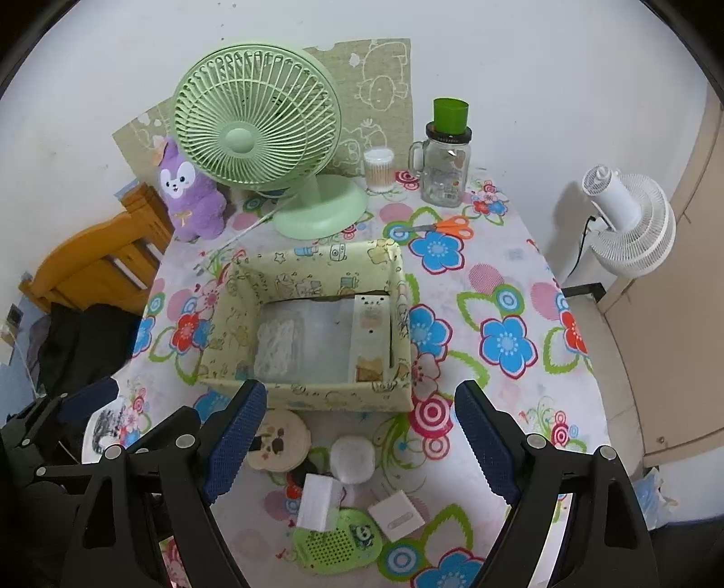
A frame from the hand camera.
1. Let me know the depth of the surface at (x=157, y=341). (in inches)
15.1 in or so.
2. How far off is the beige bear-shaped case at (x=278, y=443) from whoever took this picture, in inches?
Its depth is about 10.9 in.
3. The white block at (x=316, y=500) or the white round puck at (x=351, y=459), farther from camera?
The white round puck is the more distant one.
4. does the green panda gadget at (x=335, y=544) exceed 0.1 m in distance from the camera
Yes
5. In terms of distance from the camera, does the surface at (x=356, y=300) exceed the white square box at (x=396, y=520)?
Yes
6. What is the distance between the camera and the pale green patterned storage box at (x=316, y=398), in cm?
22.9 cm, roughly.
